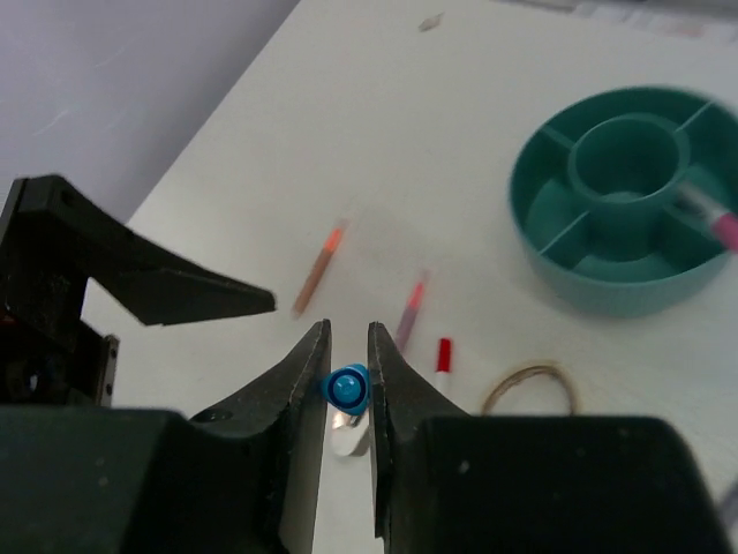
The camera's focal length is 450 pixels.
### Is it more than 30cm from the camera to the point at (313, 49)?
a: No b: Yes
b

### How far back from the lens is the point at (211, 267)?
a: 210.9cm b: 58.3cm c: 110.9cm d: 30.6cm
b

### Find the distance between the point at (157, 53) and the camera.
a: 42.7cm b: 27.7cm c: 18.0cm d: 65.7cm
d

